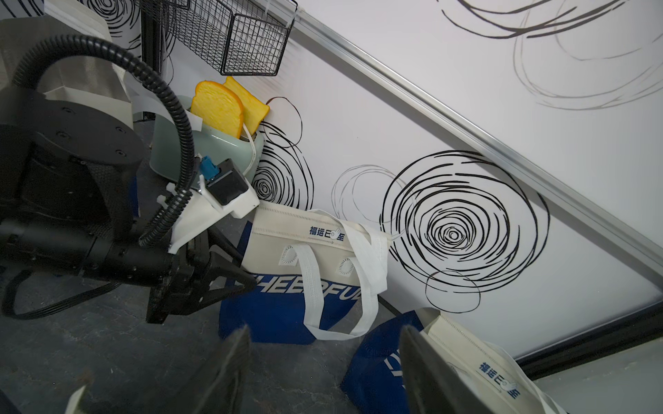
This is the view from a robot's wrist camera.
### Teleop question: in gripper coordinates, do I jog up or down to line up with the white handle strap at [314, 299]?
The gripper should go down.

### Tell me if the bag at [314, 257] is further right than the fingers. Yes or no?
no

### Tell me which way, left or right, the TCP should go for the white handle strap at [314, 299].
Looks like left.

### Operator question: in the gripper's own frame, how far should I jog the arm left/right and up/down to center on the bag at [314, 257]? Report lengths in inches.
Shift 0.6 inches left and 3.7 inches down.

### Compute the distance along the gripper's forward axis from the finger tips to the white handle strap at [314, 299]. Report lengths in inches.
Still 5.9 inches.

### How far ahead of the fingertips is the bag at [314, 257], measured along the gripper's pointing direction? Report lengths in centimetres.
The bag at [314, 257] is 16.6 centimetres ahead.

